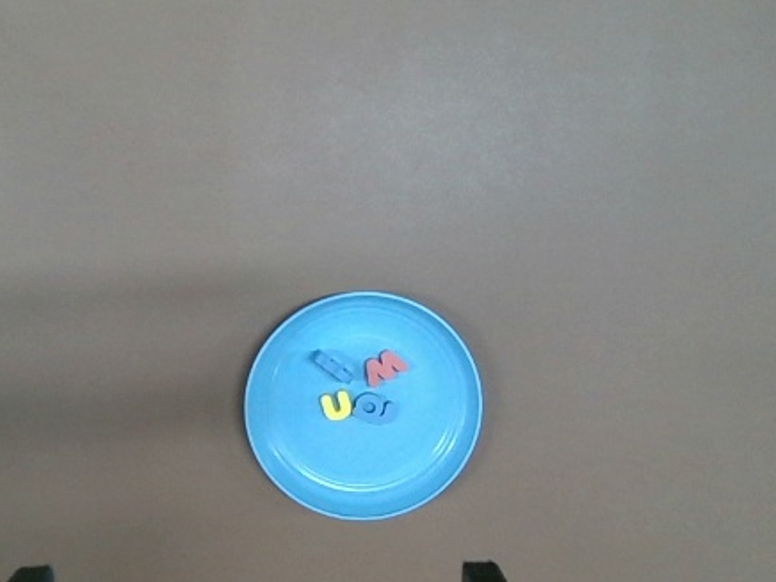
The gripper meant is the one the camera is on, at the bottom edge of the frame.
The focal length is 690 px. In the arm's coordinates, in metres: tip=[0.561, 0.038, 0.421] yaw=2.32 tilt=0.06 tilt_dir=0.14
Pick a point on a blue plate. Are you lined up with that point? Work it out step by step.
Blue plate: at (367, 452)
Where the gripper would land: (305, 313)
Error right in the image ≈ 0.051 m
Error up in the image ≈ -0.126 m
Image right, in the arm's axes = (cos(yaw), sin(yaw)) = (cos(2.32), sin(2.32)) = (-0.681, 0.732)
Image up, in the arm's axes = (-sin(yaw), cos(yaw)) = (-0.732, -0.681)
Move = error right × image right + error up × image up = 0.051 × (-0.681, 0.732) + (-0.126) × (-0.732, -0.681) = (0.058, 0.123) m
Goal = tip + move = (0.561, 0.038) + (0.058, 0.123) = (0.619, 0.161) m
Length of the move = √(0.058² + 0.123²) = 0.136 m
Lined up (within 0.02 m)? 0.136 ≥ 0.02, so no
